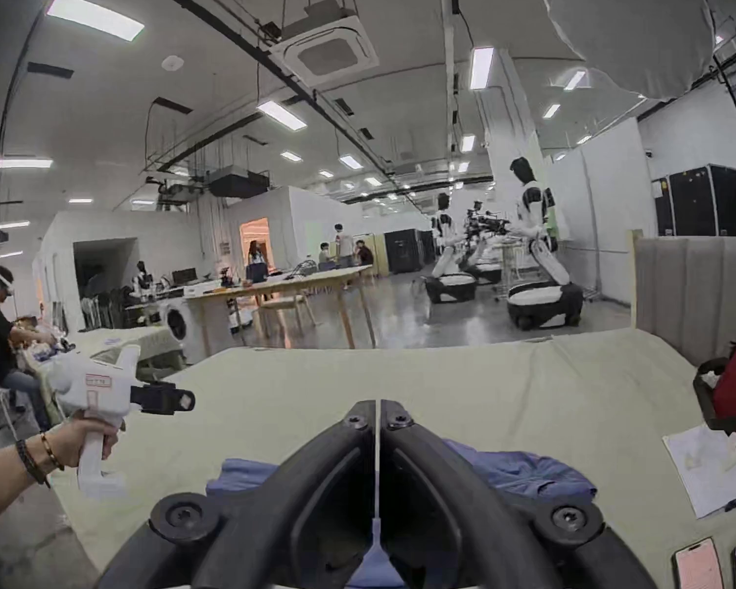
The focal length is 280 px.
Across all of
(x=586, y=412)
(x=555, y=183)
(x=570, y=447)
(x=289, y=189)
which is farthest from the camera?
(x=289, y=189)

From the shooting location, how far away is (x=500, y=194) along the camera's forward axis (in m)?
5.12

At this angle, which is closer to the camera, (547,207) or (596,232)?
(547,207)

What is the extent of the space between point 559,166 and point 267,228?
690.8 centimetres

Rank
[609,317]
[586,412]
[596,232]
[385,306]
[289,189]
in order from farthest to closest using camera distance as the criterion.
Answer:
[289,189]
[385,306]
[596,232]
[609,317]
[586,412]

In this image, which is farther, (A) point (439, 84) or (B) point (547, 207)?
(A) point (439, 84)

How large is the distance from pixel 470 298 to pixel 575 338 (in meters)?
2.97

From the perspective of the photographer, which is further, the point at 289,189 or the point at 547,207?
the point at 289,189

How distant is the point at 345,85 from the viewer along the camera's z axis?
5.32m

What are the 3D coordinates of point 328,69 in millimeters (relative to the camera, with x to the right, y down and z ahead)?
(-519, -2767, 2678)

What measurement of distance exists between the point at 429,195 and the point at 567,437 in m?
8.28

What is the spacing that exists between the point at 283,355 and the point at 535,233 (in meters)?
2.07

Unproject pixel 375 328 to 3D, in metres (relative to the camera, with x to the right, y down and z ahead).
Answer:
(0.085, 0.400, 3.244)

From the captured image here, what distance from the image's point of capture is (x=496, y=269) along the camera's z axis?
4400mm

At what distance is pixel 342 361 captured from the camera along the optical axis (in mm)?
1085

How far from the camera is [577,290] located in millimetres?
1941

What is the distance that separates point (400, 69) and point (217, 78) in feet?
12.88

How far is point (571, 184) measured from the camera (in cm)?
261.5

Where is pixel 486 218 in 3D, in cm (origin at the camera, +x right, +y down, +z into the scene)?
(98.4, -63.2, 211.4)

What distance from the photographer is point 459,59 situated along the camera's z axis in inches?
169.56

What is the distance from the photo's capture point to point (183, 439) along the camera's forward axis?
577 mm

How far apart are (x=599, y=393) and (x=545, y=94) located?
8092 mm

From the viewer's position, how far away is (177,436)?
0.59 m
